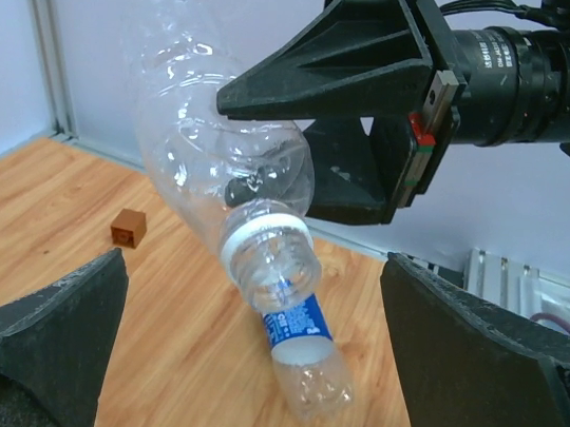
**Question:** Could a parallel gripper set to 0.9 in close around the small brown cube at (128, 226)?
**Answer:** No.

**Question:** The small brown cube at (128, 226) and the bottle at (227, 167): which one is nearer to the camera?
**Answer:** The bottle.

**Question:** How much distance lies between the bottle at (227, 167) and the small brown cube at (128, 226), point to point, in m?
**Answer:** Approximately 0.434 m.

